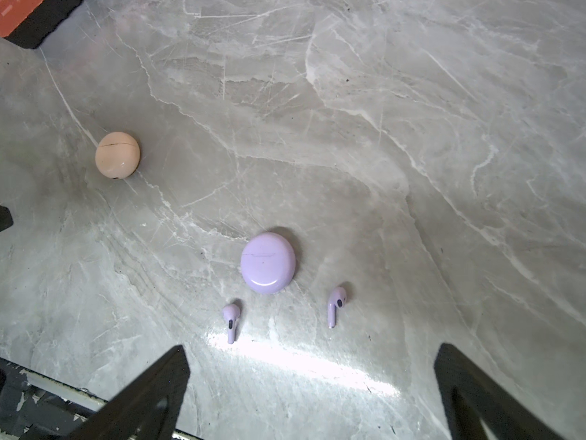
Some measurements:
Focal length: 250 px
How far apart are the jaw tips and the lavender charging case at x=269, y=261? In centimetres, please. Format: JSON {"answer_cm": 11.9}
